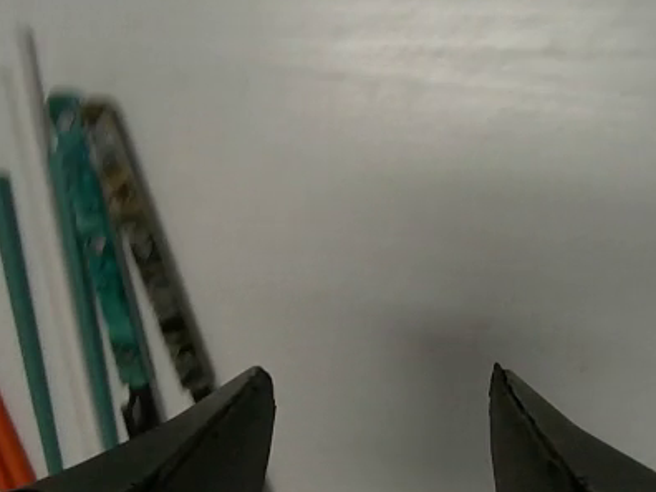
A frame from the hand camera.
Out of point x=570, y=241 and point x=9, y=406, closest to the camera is point x=570, y=241.
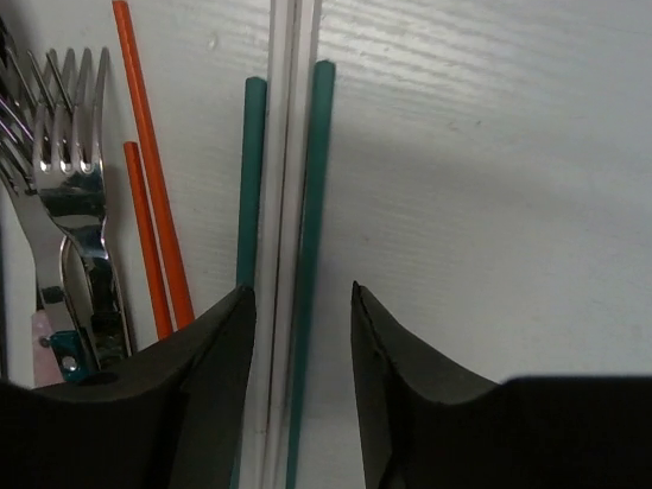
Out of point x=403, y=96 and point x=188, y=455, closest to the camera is point x=188, y=455.
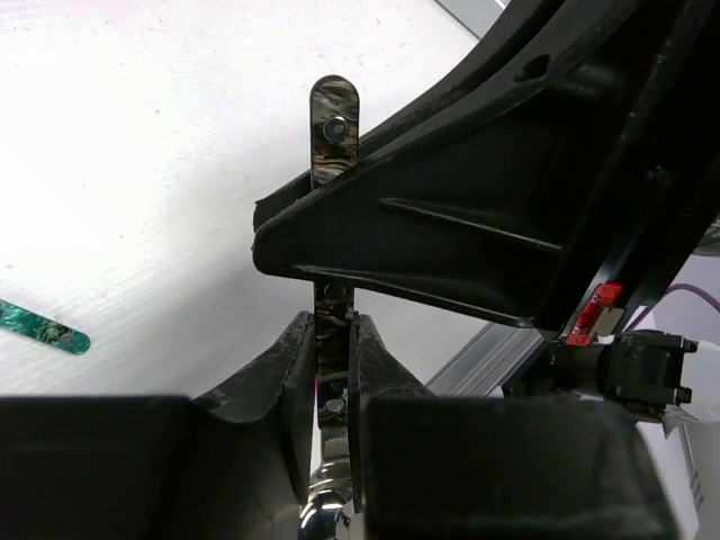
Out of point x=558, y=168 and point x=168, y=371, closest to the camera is point x=558, y=168.
